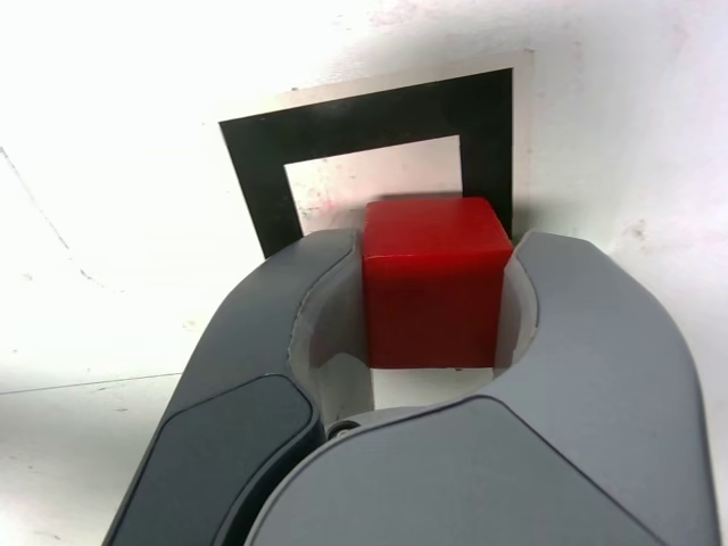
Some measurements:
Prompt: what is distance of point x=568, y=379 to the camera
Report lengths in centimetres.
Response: Its depth is about 6.4 centimetres.

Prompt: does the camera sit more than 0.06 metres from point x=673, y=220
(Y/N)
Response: Y.

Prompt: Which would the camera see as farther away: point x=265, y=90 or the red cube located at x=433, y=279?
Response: My answer is point x=265, y=90.

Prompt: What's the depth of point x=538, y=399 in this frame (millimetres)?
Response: Maybe 62 millimetres.

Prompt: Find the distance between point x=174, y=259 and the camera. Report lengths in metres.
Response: Point x=174, y=259 sits about 0.175 metres away.

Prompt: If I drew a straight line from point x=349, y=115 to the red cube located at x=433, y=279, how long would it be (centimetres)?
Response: 6.5 centimetres or so.

